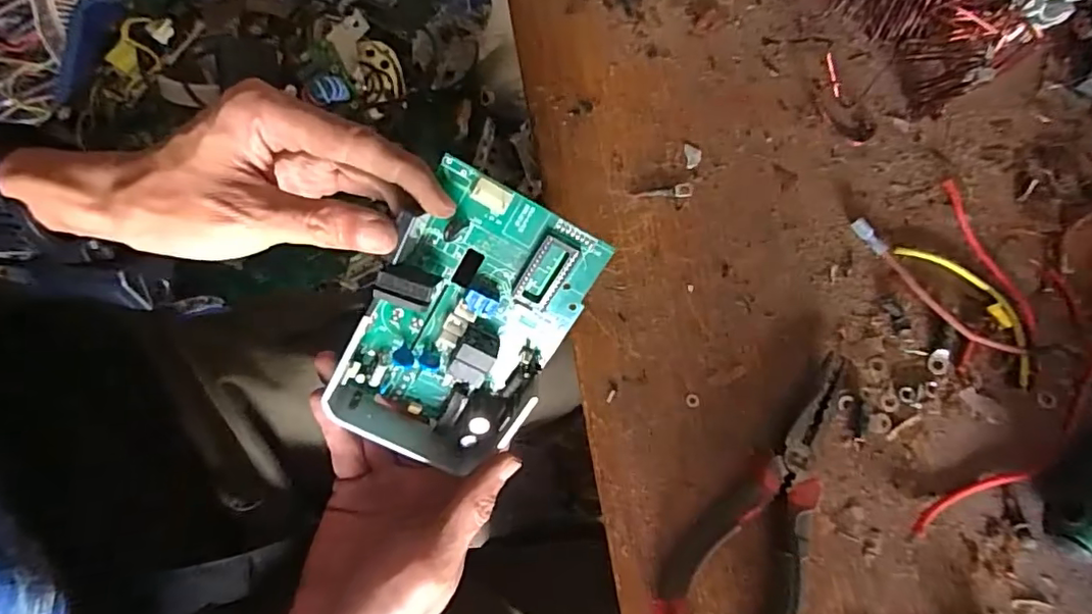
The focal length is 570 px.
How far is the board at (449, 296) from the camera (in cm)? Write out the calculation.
Opposite edges: (525, 196), (393, 452)
True size ≈ 13.7 cm
Apparent size = √((525 - 393)² + (452 - 196)²) = 288 px
Depth = focal length · true size / apparent size = 570 · 13.7 / 288 = 27.1 cm
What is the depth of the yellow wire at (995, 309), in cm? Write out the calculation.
Opposite edges: (896, 247), (1029, 387)
True size ≈ 10.5 cm
Apparent size = √((1029 - 896)² + (387 - 247)²) = 193 px
Depth = focal length · true size / apparent size = 570 · 10.5 / 193 = 31.0 cm
